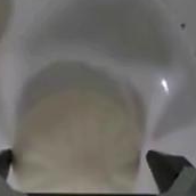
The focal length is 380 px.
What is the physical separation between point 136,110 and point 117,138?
0.022 m

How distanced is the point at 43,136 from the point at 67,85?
3.4 cm

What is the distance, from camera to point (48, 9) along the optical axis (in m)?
0.226

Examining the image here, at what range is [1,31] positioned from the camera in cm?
22.5

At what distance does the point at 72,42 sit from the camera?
234mm

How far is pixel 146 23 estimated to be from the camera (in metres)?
0.230

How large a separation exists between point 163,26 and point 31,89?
9.0 cm

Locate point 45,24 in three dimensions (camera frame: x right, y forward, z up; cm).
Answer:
(-3.3, 22.9, 4.5)

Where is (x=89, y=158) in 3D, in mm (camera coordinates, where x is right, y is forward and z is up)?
(-6, 233, -37)

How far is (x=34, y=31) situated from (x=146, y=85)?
7.8 centimetres

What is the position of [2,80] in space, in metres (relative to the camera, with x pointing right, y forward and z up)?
(-0.060, 0.232, 0.011)

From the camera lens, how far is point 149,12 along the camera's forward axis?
0.228m

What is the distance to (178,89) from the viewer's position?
0.798 ft

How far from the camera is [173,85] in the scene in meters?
0.243

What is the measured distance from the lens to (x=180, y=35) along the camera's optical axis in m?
0.232

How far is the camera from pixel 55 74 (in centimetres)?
23.6
